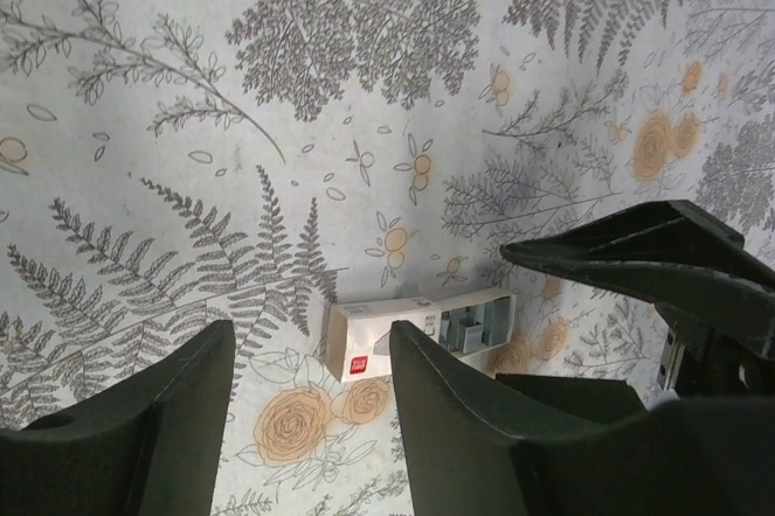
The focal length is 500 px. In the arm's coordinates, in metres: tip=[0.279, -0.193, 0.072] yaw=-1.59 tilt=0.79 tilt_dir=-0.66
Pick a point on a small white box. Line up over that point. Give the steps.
Small white box: pixel (358, 360)
Going straight down, the gripper lands at: (236, 273)
Offset right in the picture ≈ 0.049 m
Offset up in the picture ≈ -0.044 m
Picture right, in the arm's axes = (cos(yaw), sin(yaw)) = (cos(-1.59), sin(-1.59)) = (-0.019, -1.000)
Picture up, in the arm's axes = (-sin(yaw), cos(yaw)) = (1.000, -0.019)
Move = offset right × picture right + offset up × picture up = 0.049 × (-0.019, -1.000) + (-0.044) × (1.000, -0.019) = (-0.045, -0.048) m
Goal = tip + move = (0.279, -0.193) + (-0.045, -0.048) = (0.234, -0.241) m
Distance to move = √((-0.045)² + (-0.048)²) = 0.066 m
Lined up to begin with (within 0.02 m)? 0.066 ≥ 0.02, so no
